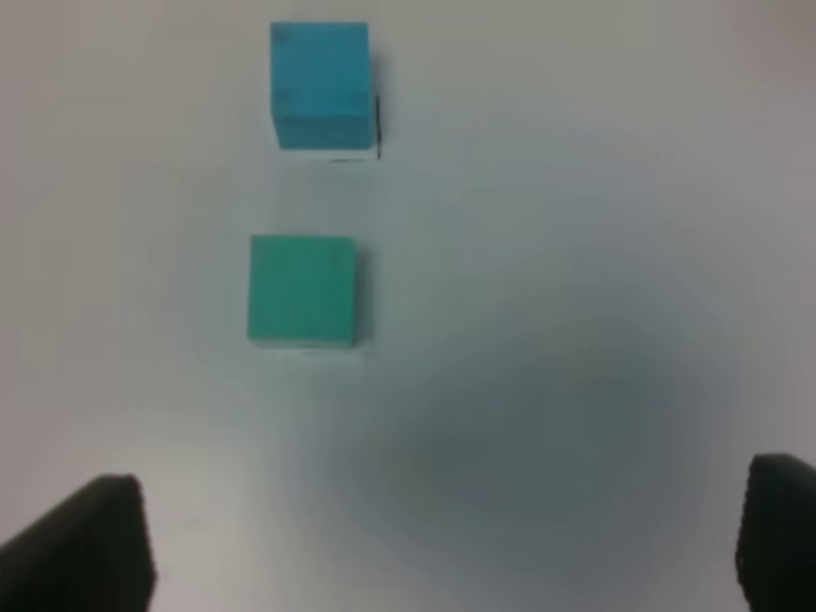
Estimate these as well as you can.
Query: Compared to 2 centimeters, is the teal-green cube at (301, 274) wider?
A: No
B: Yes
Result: B: Yes
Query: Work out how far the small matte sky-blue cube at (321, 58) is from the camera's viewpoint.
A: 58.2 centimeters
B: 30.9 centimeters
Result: B: 30.9 centimeters
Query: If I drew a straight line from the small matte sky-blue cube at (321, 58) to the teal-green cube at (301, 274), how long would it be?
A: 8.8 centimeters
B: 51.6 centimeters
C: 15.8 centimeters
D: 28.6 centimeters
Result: A: 8.8 centimeters
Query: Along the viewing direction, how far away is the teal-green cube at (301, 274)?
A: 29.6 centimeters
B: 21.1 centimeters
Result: A: 29.6 centimeters
